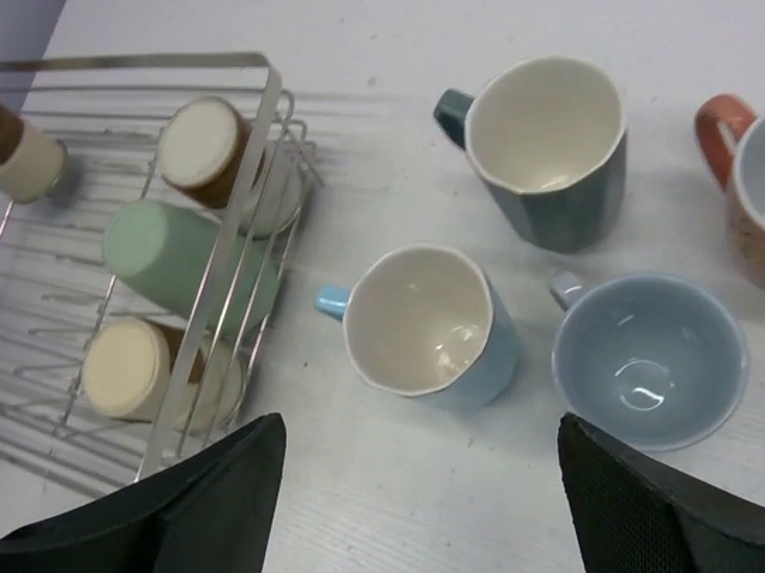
<question>In the camera's view, which way would the grey-blue cup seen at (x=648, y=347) need to slide to line up with the pale green tumbler: right or left?</question>
<answer>Left</answer>
<question>Swiping on a touchscreen showing this image from the pale green tumbler straight over to the light blue mug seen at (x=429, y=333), would the swipe go left or right?</question>
<answer>Right</answer>
<question>From the camera's angle, does the grey-blue cup head right if it's pushed away from the light blue mug?</question>
<answer>Yes</answer>
<question>If someone viewed this photo upside down, would the pale green tumbler look higher than the grey-blue cup to them?</question>
<answer>No</answer>
